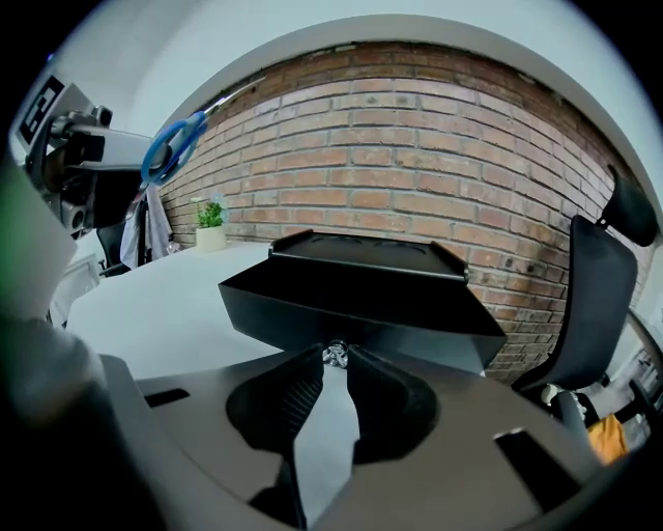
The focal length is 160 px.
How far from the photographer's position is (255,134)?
0.451 metres

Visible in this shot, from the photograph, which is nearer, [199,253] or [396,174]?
[396,174]

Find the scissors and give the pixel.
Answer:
(173,149)

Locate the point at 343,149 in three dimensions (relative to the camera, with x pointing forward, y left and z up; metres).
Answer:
(0.396, -0.025, 0.330)

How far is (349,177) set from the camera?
1.376 ft

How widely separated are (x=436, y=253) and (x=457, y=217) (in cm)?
27.1

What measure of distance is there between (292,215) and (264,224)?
13.5cm

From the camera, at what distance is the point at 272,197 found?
0.516m

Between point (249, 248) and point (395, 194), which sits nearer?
point (395, 194)

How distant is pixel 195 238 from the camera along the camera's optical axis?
0.753m

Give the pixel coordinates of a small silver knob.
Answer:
[333,355]

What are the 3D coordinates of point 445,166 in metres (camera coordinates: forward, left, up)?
(0.329, -0.299, 0.262)

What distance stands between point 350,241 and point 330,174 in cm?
29.2

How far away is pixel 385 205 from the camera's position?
0.416 metres

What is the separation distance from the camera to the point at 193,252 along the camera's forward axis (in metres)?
0.448

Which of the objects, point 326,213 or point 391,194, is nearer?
point 391,194

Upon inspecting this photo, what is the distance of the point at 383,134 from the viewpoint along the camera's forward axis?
0.350 metres

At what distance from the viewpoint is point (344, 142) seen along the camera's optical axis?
15.26 inches

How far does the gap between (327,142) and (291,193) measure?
0.198 m
